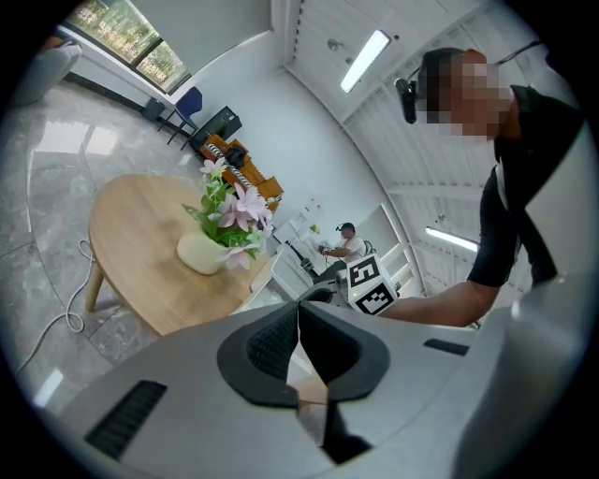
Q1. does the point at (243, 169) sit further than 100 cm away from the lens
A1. yep

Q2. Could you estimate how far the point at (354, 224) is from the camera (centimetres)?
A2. About 327.2 cm from the camera.

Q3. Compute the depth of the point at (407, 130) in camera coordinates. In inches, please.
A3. The camera is 62.1 in from the point at (407, 130).

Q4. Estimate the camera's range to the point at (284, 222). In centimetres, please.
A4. It's 303.5 cm away.

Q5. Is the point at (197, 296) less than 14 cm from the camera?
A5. nope

